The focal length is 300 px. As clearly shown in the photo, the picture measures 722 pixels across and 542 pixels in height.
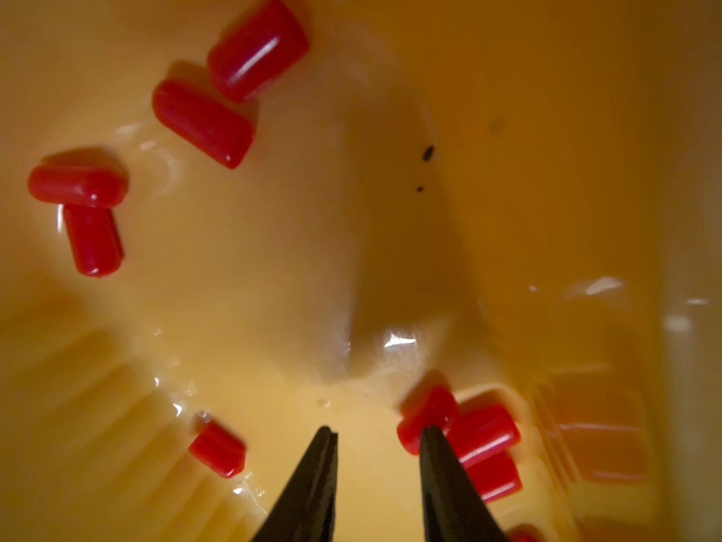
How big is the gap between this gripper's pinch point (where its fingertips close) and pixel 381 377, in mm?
19

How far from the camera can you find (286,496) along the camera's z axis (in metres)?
0.068

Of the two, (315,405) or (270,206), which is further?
(315,405)

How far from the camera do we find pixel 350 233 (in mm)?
90

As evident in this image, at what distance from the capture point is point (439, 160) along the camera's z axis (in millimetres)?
77

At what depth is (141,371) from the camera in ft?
0.419

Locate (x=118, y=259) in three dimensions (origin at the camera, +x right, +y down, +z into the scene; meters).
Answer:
(-0.085, -0.004, 0.110)

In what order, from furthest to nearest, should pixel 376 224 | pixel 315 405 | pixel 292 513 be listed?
pixel 315 405 > pixel 376 224 > pixel 292 513

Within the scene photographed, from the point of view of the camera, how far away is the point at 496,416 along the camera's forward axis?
9.7cm

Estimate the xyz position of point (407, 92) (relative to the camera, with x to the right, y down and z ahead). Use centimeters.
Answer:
(1.2, -4.0, 7.3)

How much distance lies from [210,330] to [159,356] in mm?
31

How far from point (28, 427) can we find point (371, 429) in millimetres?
110

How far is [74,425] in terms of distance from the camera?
0.108m

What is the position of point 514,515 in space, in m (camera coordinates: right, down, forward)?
(0.058, 0.085, 0.112)

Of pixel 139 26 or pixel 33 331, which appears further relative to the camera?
pixel 33 331

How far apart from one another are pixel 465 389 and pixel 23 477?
138 millimetres

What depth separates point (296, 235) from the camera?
94 mm

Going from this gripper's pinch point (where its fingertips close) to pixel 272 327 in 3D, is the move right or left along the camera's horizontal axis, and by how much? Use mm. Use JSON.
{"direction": "left", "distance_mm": 36}

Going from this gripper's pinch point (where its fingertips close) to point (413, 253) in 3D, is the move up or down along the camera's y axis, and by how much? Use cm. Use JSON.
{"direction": "up", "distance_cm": 5.5}

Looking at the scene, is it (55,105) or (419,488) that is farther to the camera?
(419,488)

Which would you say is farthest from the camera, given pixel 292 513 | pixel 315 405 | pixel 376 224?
pixel 315 405

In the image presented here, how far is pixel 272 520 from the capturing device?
0.062m

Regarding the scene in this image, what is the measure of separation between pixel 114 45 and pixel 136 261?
0.062 metres

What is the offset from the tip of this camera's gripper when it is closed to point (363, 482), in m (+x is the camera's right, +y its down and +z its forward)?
(-0.004, 0.034, 0.035)

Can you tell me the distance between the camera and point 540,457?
0.331 feet

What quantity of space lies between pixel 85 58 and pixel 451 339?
127mm

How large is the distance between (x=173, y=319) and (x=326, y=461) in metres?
0.078
